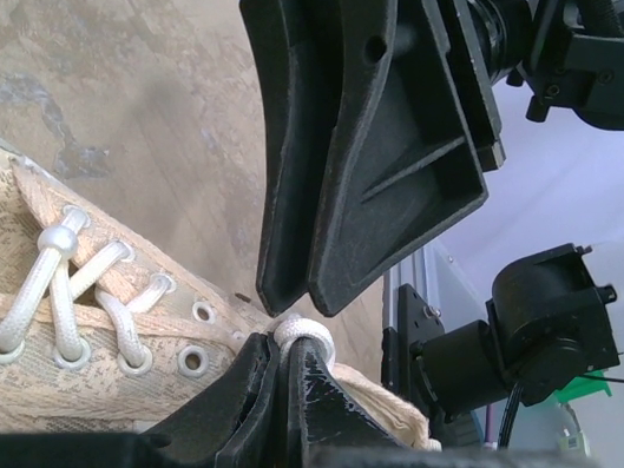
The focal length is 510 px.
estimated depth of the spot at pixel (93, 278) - 13.6 cm
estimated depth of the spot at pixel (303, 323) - 14.0 cm
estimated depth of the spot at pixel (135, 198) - 25.1 cm
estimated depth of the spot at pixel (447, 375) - 37.9 cm
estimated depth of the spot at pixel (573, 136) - 57.7 cm
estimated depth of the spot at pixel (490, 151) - 18.4 cm
